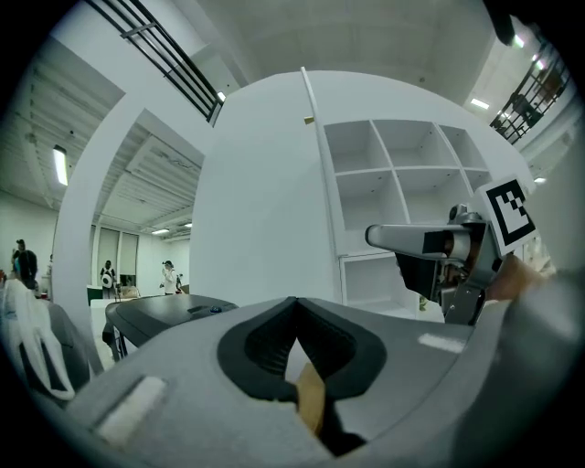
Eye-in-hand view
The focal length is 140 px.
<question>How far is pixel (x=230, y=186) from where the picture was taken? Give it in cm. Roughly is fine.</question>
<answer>around 99 cm</answer>
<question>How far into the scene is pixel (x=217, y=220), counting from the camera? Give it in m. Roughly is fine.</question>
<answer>around 0.97 m</answer>
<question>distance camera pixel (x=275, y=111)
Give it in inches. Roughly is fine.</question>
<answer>around 41 in</answer>
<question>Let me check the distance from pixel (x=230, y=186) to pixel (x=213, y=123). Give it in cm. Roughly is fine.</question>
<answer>around 134 cm</answer>
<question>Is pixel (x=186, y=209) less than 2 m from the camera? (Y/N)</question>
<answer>N</answer>
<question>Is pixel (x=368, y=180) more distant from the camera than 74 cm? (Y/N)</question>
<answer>N</answer>
